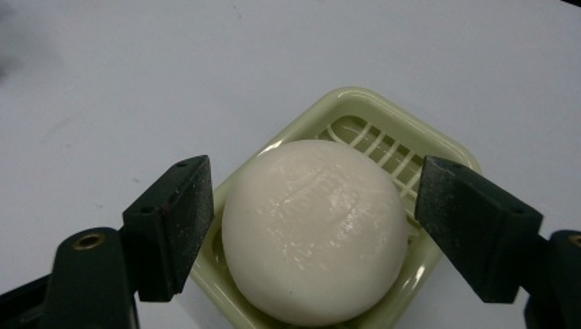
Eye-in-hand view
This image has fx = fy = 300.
* **sensor-to-point (199, 82) distance (centimetres):** 20
* **sensor-to-pale green slotted dish near (382, 114) distance (centimetres):** 15
* **sensor-to-round white soap-like cake near (315, 229) distance (centimetres):** 10
* **sensor-to-point (180, 218) distance (centimetres):** 7
* **sensor-to-point (80, 185) distance (centimetres):** 17
